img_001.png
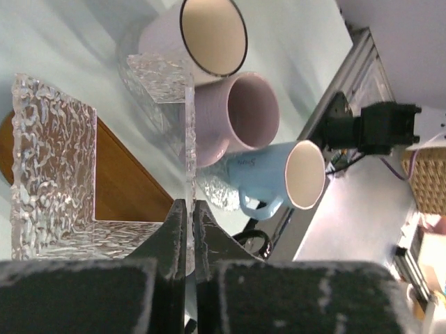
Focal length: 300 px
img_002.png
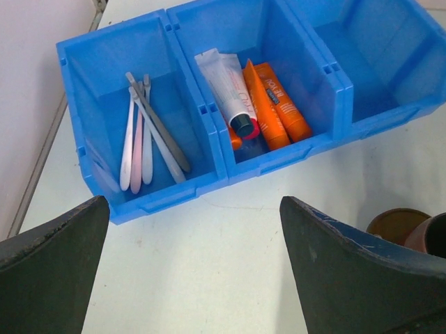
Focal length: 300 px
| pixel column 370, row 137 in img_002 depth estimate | 18.0 in |
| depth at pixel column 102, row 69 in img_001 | 12.6 in |
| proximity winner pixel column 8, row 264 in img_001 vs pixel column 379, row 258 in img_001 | Pixel column 8, row 264 in img_001 |
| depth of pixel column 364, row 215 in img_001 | 28.9 in |
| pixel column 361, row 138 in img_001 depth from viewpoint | 20.8 in |
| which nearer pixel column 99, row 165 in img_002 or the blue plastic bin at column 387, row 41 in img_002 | Pixel column 99, row 165 in img_002 |
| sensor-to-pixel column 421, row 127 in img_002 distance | 18.3 in |
